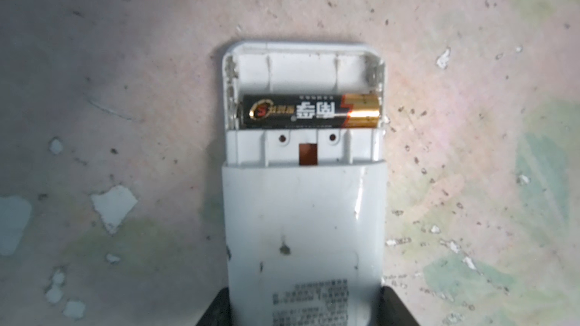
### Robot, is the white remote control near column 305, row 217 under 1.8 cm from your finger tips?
No.

